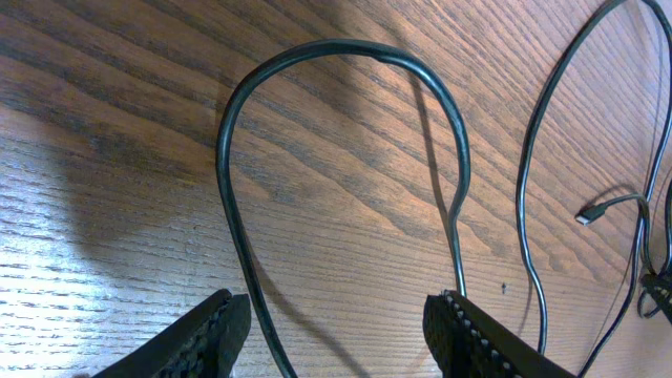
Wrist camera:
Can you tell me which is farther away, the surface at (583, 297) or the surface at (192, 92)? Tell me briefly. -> My answer is the surface at (583, 297).
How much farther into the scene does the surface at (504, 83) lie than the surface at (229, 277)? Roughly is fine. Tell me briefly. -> Close to 58 mm.
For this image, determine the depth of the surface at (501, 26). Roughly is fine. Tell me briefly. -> Maybe 184 mm.
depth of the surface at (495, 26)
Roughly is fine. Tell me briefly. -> Roughly 182 mm.
